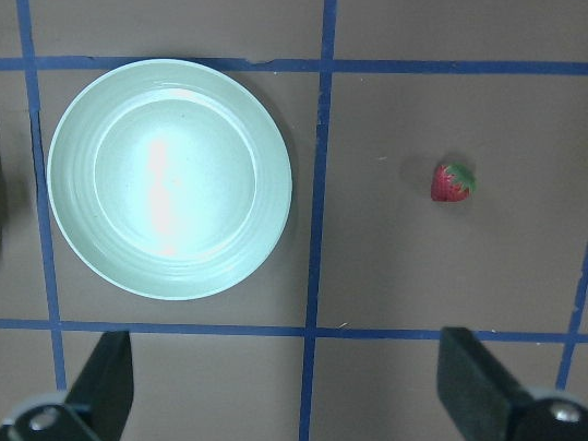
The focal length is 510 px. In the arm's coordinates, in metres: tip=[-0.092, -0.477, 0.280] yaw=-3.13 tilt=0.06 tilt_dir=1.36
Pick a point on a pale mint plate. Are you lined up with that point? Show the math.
Pale mint plate: at (169, 178)
Where the gripper would land: (273, 176)
Offset right in the image ~ -0.087 m
Offset up in the image ~ -0.003 m
Image right, in the arm's axes = (cos(yaw), sin(yaw)) = (cos(-3.13), sin(-3.13)) = (-1.000, -0.012)
Image up, in the arm's axes = (-sin(yaw), cos(yaw)) = (0.012, -1.000)
Move = offset right * image right + offset up * image up = -0.087 * (-1.000, -0.012) + (-0.003) * (0.012, -1.000) = (0.087, 0.004) m
Target = tip + move = (-0.092, -0.477) + (0.087, 0.004) = (-0.005, -0.473) m
Distance to move = sqrt(0.087**2 + 0.004**2) = 0.087 m
Lined up (within 0.02 m)? 0.087 >= 0.02, so no
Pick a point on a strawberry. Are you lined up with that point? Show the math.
Strawberry: at (453, 185)
Where the gripper would land: (273, 176)
Offset right in the image ~ 0.140 m
Offset up in the image ~ -0.006 m
Image right, in the arm's axes = (cos(yaw), sin(yaw)) = (cos(-3.13), sin(-3.13)) = (-1.000, -0.012)
Image up, in the arm's axes = (-sin(yaw), cos(yaw)) = (0.012, -1.000)
Move = offset right * image right + offset up * image up = 0.140 * (-1.000, -0.012) + (-0.006) * (0.012, -1.000) = (-0.140, 0.004) m
Target = tip + move = (-0.092, -0.477) + (-0.140, 0.004) = (-0.232, -0.473) m
Distance to move = sqrt((-0.140)**2 + 0.004**2) = 0.140 m
Lined up (within 0.02 m)? 0.140 >= 0.02, so no
